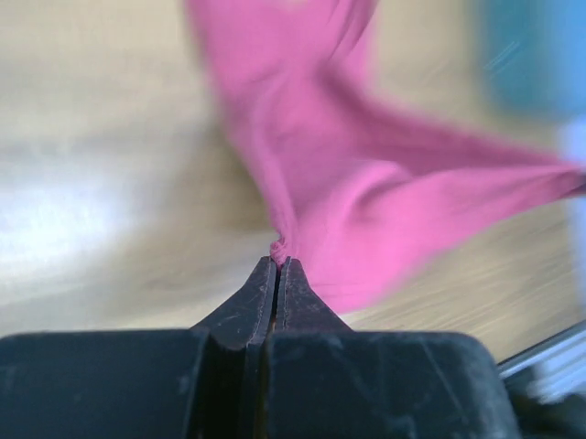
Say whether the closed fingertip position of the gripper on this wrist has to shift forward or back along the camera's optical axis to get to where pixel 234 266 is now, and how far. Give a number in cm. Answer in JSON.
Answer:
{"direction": "forward", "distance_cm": 26.0}

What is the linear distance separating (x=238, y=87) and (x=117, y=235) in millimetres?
210

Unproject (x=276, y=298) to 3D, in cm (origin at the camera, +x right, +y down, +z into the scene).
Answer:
(-0.5, 2.1, 10.0)

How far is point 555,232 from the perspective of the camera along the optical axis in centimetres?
67.0

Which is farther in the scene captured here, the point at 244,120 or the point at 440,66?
the point at 440,66

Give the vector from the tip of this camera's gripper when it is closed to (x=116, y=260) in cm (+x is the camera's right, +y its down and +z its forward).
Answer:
(-17.4, 2.0, 20.9)

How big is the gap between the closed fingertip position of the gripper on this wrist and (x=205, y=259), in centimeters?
26.5

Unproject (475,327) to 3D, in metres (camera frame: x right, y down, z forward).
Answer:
(0.289, 0.166, 0.570)

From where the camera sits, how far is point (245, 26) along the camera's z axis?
0.414 meters

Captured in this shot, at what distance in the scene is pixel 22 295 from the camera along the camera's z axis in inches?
12.77

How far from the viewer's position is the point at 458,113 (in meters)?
0.575

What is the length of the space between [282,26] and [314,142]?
0.148 meters

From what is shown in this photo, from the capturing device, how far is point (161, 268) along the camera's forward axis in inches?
14.81

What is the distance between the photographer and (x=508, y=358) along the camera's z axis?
60.1cm

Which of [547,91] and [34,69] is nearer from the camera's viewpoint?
[34,69]

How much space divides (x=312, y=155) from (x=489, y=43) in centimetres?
44.1

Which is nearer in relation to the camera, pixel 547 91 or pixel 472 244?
pixel 472 244

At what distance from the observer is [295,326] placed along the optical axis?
0.078 m

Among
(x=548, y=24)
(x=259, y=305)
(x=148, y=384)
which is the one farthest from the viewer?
(x=548, y=24)

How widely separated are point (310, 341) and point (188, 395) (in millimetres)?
13

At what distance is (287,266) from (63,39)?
1.209 ft

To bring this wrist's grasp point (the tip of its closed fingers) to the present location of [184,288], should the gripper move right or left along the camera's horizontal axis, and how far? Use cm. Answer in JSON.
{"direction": "left", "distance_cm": 11.4}

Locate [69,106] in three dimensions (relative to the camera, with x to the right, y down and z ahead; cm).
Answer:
(-22.1, -11.6, 34.7)

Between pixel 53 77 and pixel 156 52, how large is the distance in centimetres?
10.2

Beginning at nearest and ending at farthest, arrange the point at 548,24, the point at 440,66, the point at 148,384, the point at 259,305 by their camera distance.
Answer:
the point at 148,384, the point at 259,305, the point at 440,66, the point at 548,24

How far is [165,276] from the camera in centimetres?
37.8

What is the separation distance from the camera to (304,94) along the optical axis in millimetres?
438
